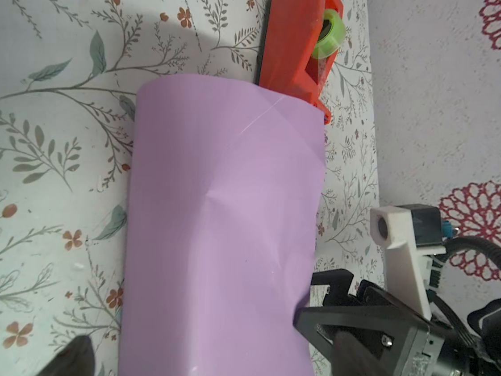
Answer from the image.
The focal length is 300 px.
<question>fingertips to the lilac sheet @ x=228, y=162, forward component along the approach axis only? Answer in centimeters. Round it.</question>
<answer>10 centimeters</answer>
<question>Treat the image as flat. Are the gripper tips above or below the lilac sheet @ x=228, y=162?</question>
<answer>below</answer>
